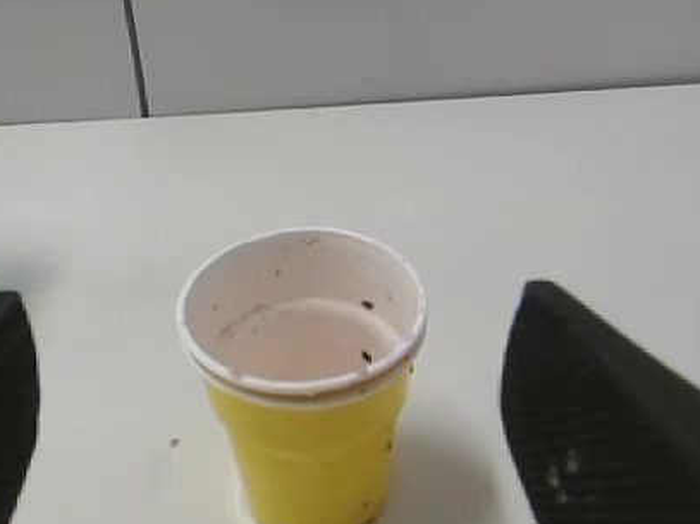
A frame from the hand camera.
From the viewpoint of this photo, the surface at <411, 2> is 477 millimeters away.
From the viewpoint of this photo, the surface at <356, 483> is 257 millimeters away.
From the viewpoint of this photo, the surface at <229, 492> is 293 millimeters away.
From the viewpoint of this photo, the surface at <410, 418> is 318 millimeters away.
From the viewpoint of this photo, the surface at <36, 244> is 408 millimeters away.
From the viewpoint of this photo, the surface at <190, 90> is 502 millimeters away.
